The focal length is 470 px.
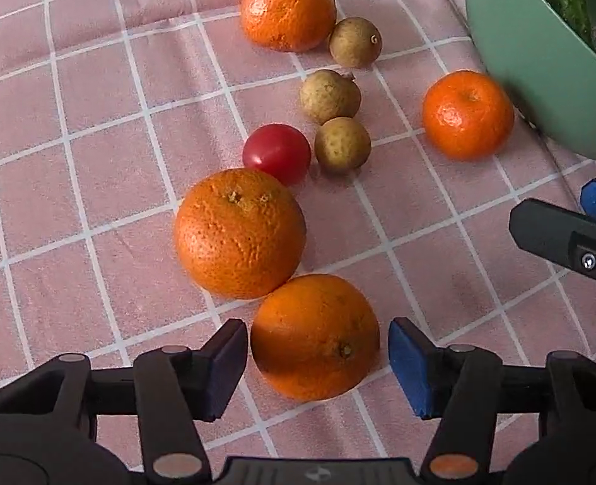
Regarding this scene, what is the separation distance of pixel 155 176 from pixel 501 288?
0.161 m

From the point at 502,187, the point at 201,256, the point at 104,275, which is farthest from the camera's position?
the point at 502,187

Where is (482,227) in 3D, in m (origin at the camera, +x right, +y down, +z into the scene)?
(0.087, -0.006, 0.209)

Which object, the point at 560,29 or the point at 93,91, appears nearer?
the point at 560,29

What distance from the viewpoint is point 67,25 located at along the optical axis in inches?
7.96

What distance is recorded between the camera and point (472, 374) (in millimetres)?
89

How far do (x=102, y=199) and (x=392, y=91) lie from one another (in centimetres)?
14.8

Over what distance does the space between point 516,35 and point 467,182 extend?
0.247 feet

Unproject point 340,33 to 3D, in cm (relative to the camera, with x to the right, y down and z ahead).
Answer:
(1.9, -9.7, 20.4)

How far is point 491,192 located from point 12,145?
228 millimetres

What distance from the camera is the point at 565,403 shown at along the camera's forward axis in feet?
0.236

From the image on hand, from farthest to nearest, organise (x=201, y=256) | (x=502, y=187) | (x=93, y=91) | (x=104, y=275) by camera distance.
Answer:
(x=502, y=187) → (x=93, y=91) → (x=104, y=275) → (x=201, y=256)

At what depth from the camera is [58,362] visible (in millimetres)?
92

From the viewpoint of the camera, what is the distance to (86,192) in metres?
0.182

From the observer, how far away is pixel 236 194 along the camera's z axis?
0.153 meters

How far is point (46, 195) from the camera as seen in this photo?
17.9 cm

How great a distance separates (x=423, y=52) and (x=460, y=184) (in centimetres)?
8.0

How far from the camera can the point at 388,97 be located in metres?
0.224

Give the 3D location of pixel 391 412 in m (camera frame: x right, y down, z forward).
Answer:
(0.037, 0.068, 0.176)

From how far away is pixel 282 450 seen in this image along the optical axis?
16.6cm

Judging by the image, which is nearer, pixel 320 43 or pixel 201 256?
pixel 201 256

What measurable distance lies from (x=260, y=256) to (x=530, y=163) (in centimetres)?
16.1
